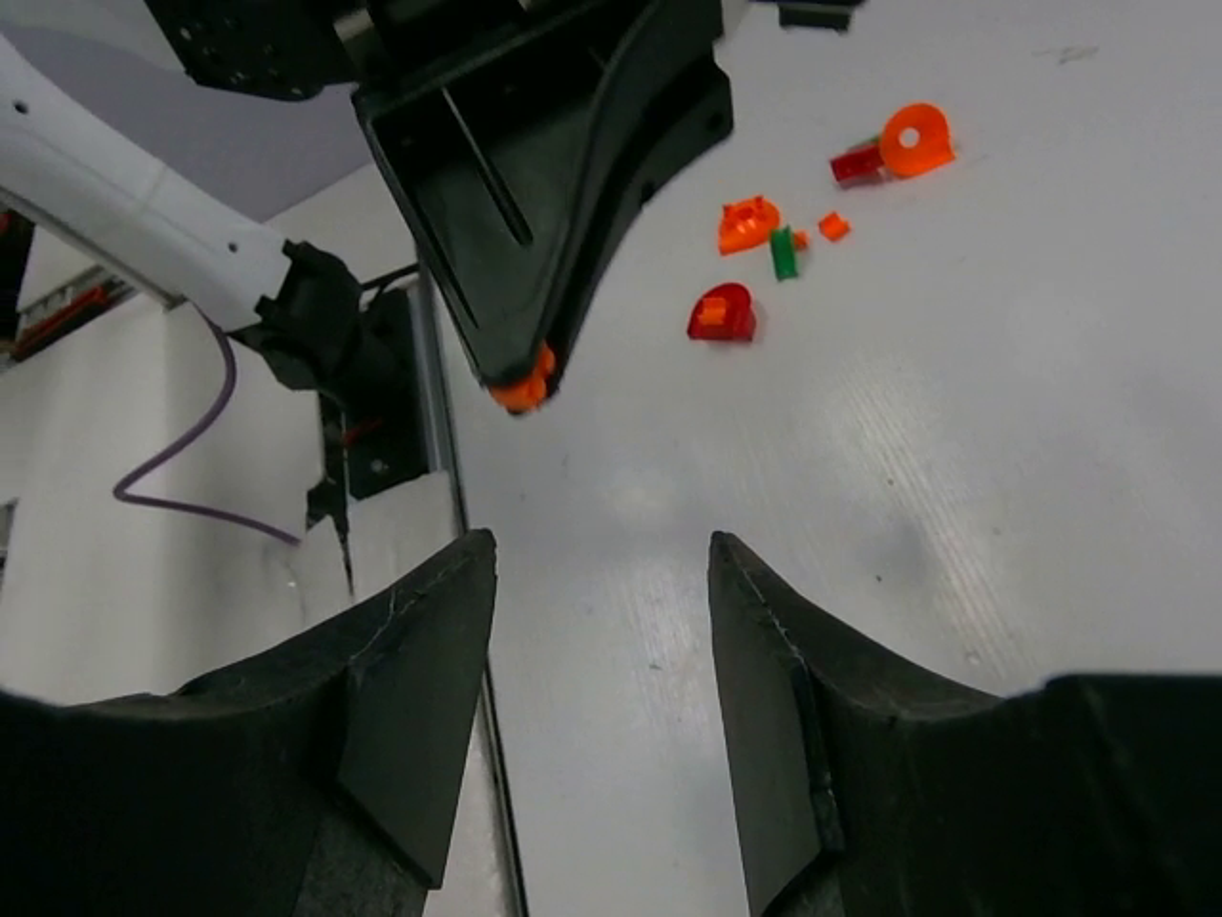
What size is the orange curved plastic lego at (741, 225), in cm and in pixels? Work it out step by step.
Physical size ≈ 4.8 cm
Opposite edges: (718, 232), (780, 215)
Size in the image = √((780 - 718)² + (232 - 215)²) = 64 px
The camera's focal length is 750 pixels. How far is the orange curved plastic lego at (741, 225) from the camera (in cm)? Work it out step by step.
Depth = focal length · physical size / size in the image = 750 · 4.8 / 64 = 56.2 cm
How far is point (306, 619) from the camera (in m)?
0.58
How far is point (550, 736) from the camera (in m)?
0.46
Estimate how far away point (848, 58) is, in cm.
60.3
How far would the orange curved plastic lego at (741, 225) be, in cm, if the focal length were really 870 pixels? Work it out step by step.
Depth = focal length · physical size / size in the image = 870 · 4.8 / 64 = 65.2 cm
